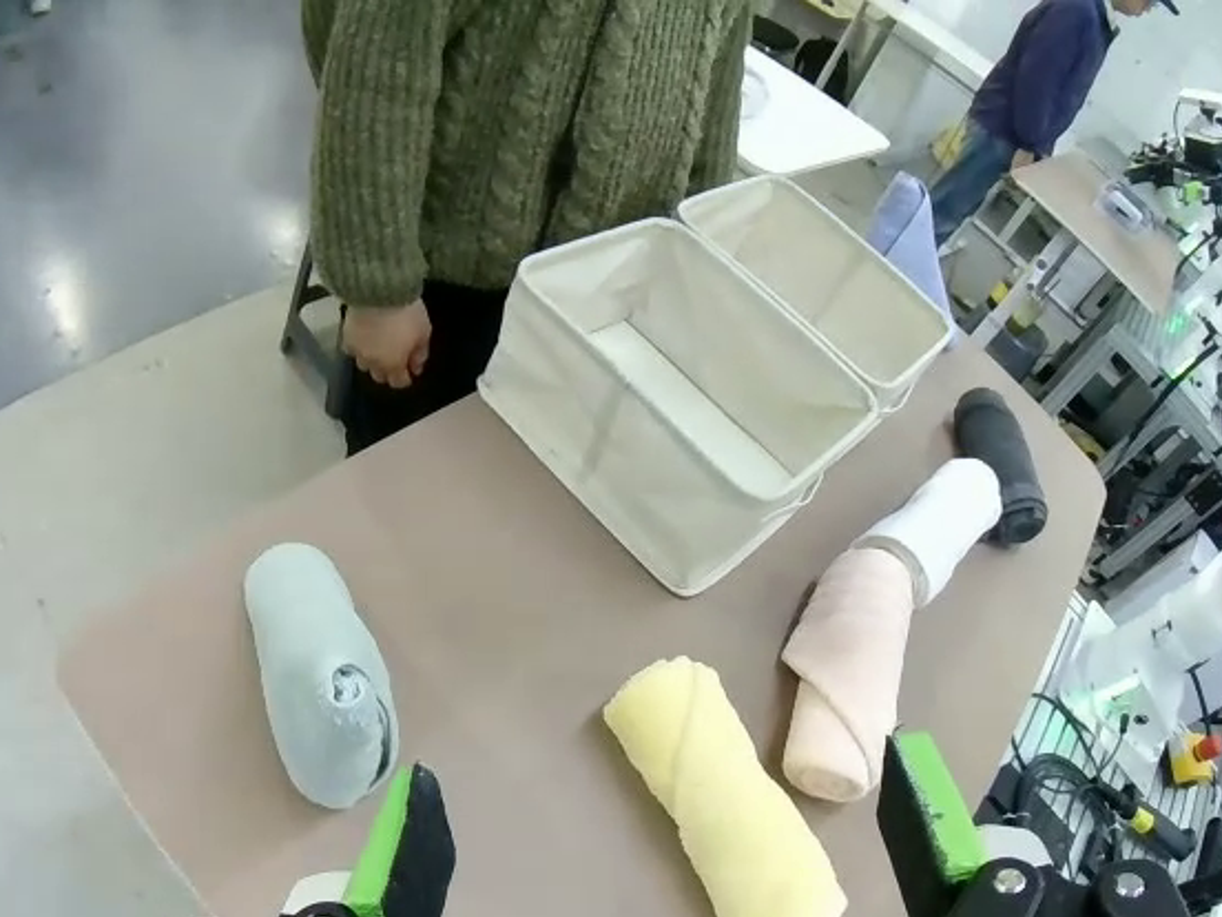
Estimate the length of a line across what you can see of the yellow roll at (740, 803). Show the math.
True size ~ 7.6 cm
Edges: (677, 838), (776, 784)
Size in pixels = sqrt((776 - 677)**2 + (838 - 784)**2) = 113 px
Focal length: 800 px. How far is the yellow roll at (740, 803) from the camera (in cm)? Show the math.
Depth = focal length * true size / size in pixels = 800 * 7.6 / 113 = 53.8 cm
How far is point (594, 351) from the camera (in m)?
0.59
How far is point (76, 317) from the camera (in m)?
1.64
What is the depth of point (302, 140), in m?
2.29
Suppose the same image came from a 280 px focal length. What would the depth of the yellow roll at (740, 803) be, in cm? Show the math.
Depth = focal length * true size / size in pixels = 280 * 7.6 / 113 = 18.8 cm
